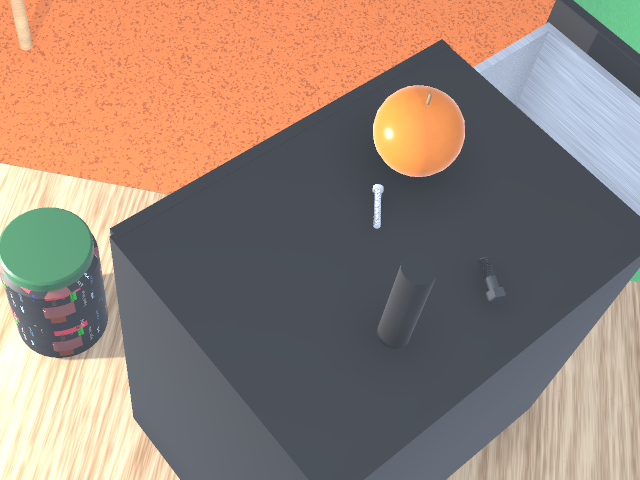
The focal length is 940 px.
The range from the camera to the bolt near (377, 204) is 67.0cm.
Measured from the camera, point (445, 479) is 90.6cm away.
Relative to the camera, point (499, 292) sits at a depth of 63.4cm.
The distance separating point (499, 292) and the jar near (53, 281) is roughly 39.6cm.
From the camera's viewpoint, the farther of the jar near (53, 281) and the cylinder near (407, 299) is the jar.
